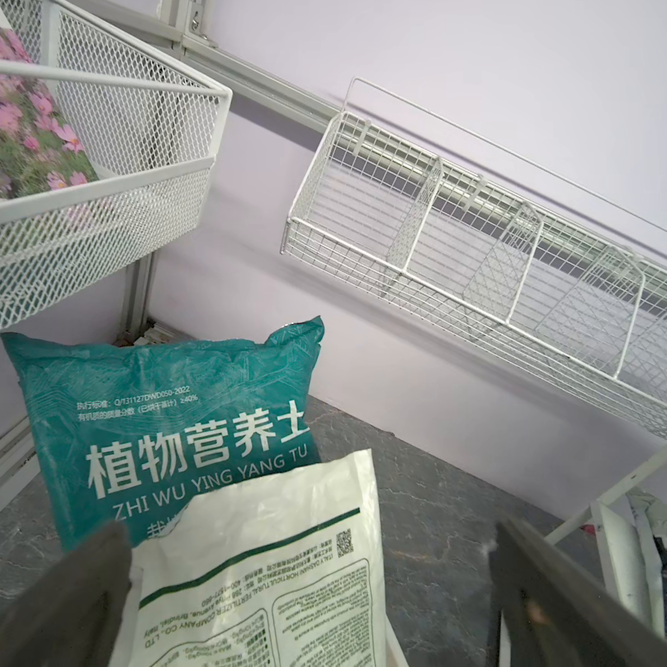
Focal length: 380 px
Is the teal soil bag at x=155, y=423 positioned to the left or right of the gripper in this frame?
Left

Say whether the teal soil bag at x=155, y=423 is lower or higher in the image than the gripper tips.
Higher

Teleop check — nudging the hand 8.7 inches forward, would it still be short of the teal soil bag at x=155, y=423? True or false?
False

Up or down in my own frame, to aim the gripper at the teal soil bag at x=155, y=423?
Down

